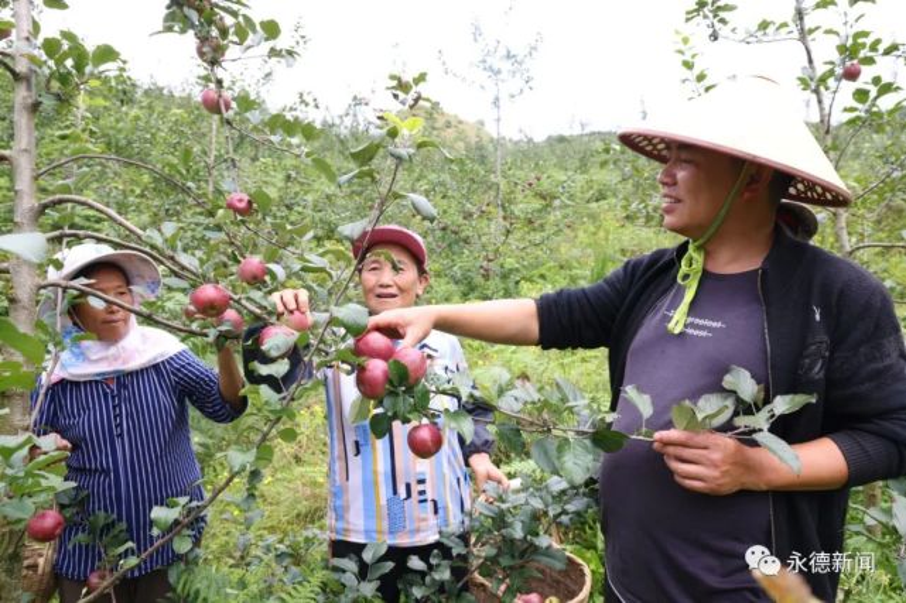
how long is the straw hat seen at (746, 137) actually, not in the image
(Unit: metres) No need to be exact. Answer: about 0.4 m
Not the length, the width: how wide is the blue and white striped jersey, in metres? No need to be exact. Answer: about 0.4 m
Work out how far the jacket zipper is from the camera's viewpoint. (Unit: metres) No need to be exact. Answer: about 1.7 m
